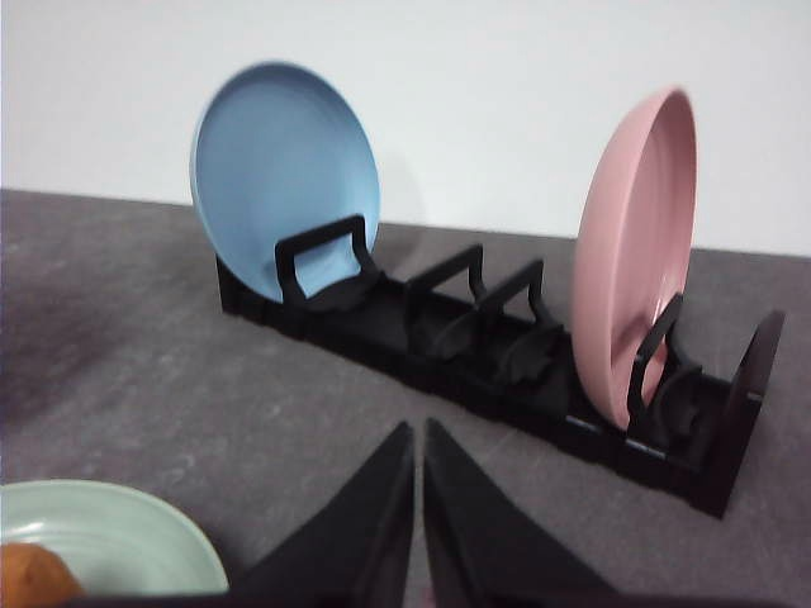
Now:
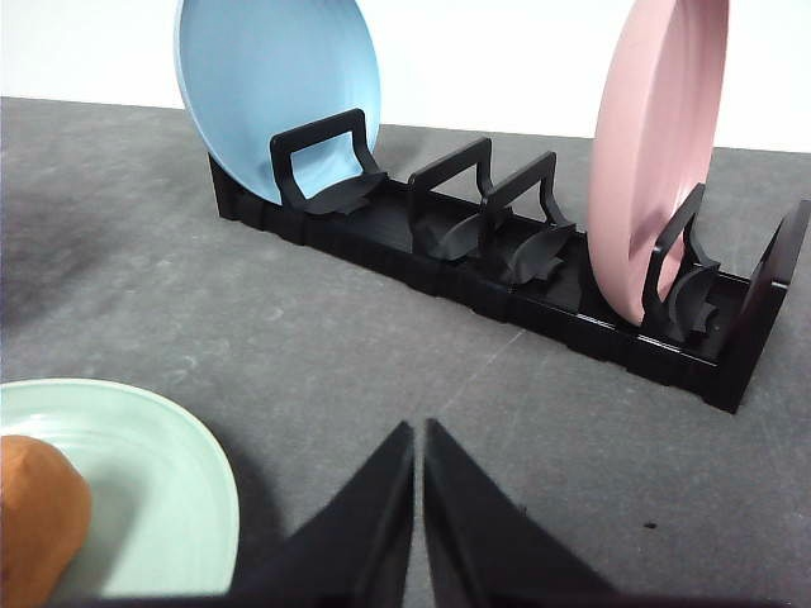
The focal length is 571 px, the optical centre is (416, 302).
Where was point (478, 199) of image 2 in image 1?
[470, 300]
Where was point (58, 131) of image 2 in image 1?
[70, 225]
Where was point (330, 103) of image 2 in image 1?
[332, 207]
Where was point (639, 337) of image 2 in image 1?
[626, 440]
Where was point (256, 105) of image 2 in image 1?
[263, 210]
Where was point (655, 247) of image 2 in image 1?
[637, 356]
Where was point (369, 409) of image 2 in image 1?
hidden
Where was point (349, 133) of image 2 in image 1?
[349, 235]
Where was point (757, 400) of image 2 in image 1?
[742, 505]
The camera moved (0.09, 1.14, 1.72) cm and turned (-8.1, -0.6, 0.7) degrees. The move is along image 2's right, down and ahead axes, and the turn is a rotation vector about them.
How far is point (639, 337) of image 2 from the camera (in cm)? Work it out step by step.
Same point in image 1: (626, 440)
Lens distortion: small
With the camera's turn undone = (626, 440) rotated by (8.1, 0.6, -0.7) degrees = (629, 355)
Disparity in y = 355 − 337 = 18 px
Pixels from centre = 355 − 302 = 53 px
Depth = (focal length × move down − pixels from centre × move ahead) ÷ disparity = (571 × 1.14 − 53 × 1.72) ÷ 18 = (650.94 − 91.16) ÷ 18 = 559.78 ÷ 18 = 31.1 cm
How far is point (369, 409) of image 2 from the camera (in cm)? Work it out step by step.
Same point in image 1: hidden, so can't triangulate
Estimated depth ≈ 29.7 cm
